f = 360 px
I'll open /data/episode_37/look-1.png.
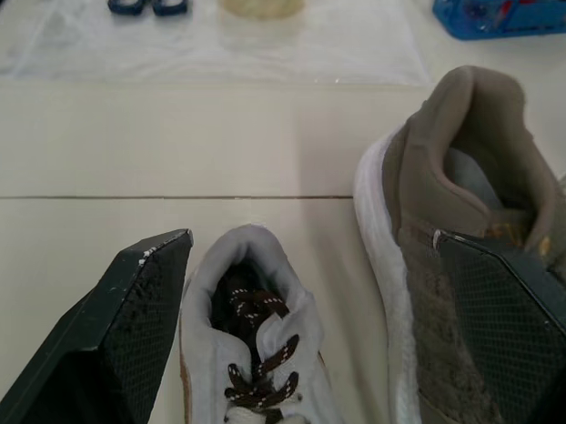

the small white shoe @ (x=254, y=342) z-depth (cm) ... 14.7
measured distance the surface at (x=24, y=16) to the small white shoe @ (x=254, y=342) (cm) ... 42.5
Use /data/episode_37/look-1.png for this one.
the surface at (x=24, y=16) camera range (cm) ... 36.9
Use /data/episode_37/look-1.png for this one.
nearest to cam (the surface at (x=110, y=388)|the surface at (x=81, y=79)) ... surface at (x=110, y=388)
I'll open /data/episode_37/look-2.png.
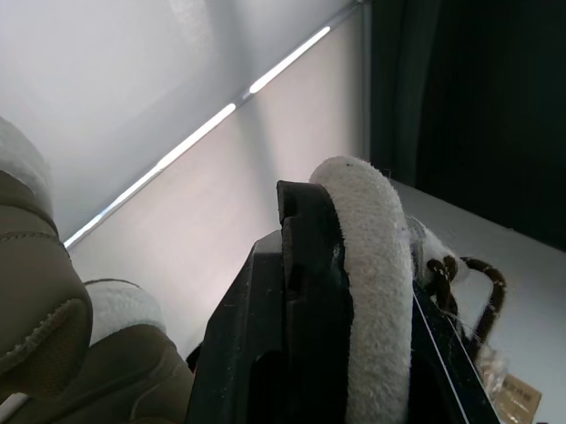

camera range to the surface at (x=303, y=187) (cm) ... 7.9
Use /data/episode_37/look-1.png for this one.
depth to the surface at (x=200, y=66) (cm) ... 33.6
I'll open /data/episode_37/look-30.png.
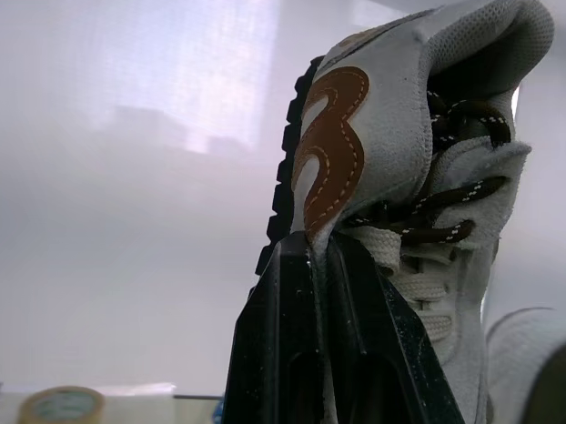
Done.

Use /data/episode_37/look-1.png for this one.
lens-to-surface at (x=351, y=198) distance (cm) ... 25.9
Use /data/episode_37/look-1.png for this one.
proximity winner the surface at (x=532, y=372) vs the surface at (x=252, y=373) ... surface at (x=532, y=372)
